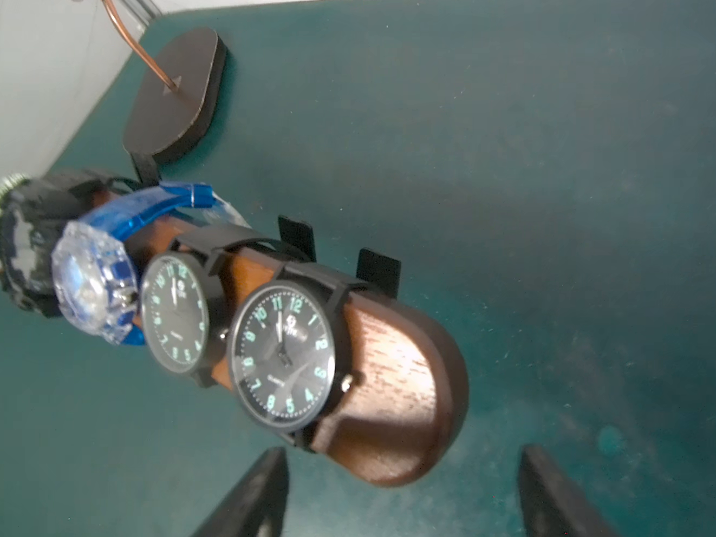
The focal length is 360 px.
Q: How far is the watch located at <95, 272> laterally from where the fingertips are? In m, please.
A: Close to 0.115 m left.
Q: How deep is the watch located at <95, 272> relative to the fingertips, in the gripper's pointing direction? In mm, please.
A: 57 mm more.
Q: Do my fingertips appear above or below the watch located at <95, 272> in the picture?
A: The fingertips appear below the watch located at <95, 272> in the picture.
